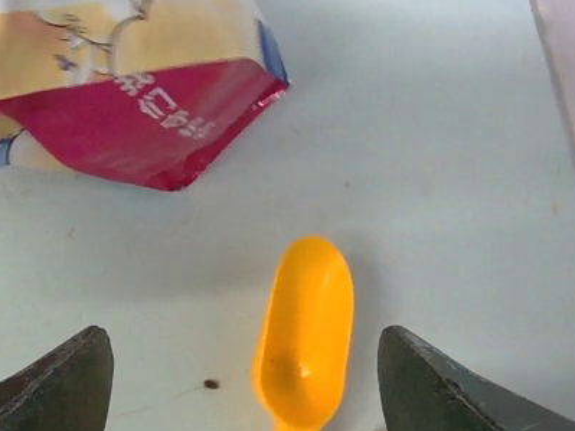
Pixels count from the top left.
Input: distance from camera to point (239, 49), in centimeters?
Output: 29.1 centimeters
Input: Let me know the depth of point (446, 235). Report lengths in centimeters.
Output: 51.5 centimeters
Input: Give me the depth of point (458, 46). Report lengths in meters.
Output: 0.590 meters
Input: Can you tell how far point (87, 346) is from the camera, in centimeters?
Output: 12.8 centimeters
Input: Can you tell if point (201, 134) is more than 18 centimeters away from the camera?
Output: Yes
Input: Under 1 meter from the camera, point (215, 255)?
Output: Yes
